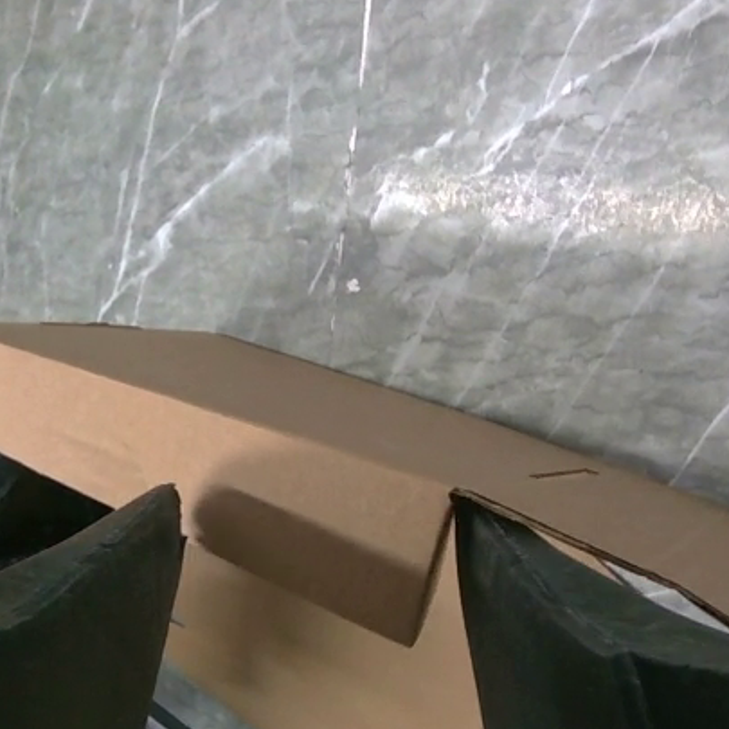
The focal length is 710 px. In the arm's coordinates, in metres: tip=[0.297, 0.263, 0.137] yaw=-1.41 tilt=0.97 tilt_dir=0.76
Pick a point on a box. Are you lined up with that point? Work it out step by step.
Box: pixel (317, 476)
Spot straight below the gripper: (315, 505)
Offset right in the image ~ 0.002 m
Offset up in the image ~ 0.007 m
Image right, in the arm's axes = (cos(yaw), sin(yaw)) = (cos(-1.41), sin(-1.41)) = (0.160, -0.987)
Image up, in the arm's axes = (-sin(yaw), cos(yaw)) = (0.987, 0.160)
Move = offset right * image right + offset up * image up = 0.002 * (0.160, -0.987) + 0.007 * (0.987, 0.160) = (0.007, -0.001) m
New position = tip + move = (0.297, 0.263) + (0.007, -0.001) = (0.304, 0.262) m
Length of the move = sqrt(0.007**2 + (-0.001)**2) = 0.007 m
Lined up (within 0.02 m)? 0.007 < 0.02, so yes
